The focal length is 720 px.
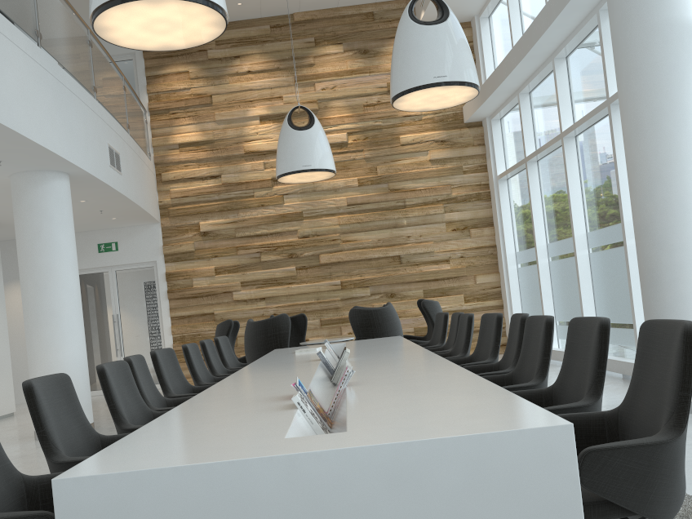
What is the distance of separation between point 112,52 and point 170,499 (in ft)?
43.4

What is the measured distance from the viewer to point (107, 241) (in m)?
13.6

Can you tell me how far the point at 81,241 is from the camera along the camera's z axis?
13598mm

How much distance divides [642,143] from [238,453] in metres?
5.00

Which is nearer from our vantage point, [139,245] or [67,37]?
[67,37]

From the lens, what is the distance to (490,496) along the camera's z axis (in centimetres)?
203

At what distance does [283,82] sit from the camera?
13.6 meters

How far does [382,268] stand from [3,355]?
6.53 metres

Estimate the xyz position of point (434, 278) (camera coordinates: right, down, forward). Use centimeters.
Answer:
(162, 35, 1326)

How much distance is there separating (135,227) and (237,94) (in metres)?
3.14

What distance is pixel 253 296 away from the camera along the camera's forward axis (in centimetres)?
1337

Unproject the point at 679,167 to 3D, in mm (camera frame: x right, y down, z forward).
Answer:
(2669, -733, 5852)

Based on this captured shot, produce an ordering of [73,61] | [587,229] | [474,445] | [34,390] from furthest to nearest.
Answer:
[587,229] > [73,61] > [34,390] > [474,445]

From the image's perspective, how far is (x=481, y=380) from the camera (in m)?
3.29

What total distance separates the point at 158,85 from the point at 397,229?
5237 millimetres

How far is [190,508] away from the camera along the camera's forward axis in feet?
6.66

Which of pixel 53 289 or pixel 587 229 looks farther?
pixel 587 229

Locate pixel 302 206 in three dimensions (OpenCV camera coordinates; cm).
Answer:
(-81, -99, 1346)

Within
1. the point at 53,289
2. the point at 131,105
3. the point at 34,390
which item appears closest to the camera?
the point at 34,390

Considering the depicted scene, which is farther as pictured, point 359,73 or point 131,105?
point 359,73

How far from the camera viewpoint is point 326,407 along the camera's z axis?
3962 mm

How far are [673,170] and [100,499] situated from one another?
5264mm

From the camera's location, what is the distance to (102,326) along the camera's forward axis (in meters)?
13.6
